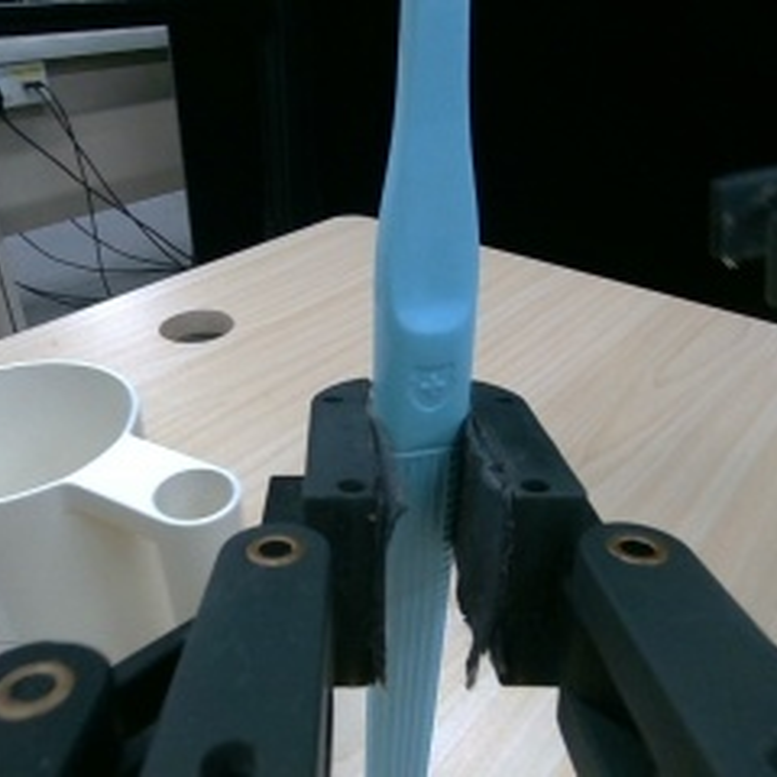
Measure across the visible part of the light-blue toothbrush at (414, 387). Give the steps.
Real span ≈ 1.1 cm
Edges: (374, 386), (471, 390)
Span in pixels = sqrt((471 - 374)^2 + (390 - 386)^2) = 97 px
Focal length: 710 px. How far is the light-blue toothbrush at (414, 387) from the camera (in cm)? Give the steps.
Depth = focal length * real span / span in pixels = 710 * 1.1 / 97 = 8.1 cm
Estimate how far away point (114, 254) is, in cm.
198.6
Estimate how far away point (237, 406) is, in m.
0.385
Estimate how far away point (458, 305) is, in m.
0.073
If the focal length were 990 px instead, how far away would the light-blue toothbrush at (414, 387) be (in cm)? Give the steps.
Depth = focal length * real span / span in pixels = 990 * 1.1 / 97 = 11.2 cm
